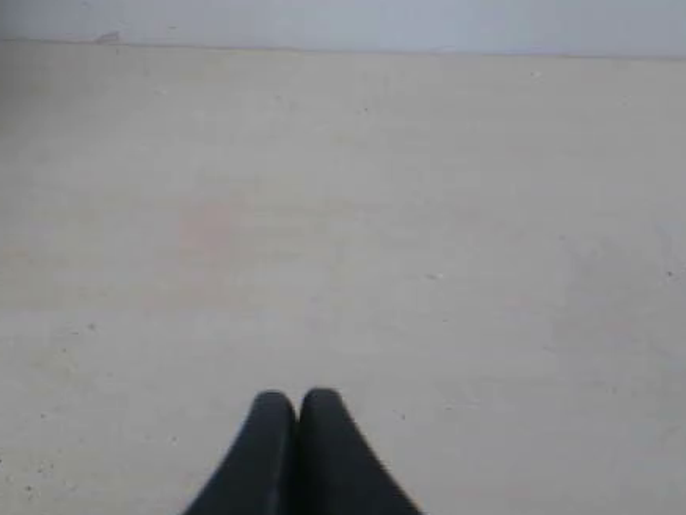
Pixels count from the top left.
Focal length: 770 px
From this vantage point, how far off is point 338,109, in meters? around 0.559 meters
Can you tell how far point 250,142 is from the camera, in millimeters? around 516 millimeters
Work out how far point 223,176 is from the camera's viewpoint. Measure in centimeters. around 48.1 centimeters
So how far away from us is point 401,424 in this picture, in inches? around 12.9 inches
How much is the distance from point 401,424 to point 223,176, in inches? around 8.6 inches
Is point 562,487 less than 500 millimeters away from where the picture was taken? yes
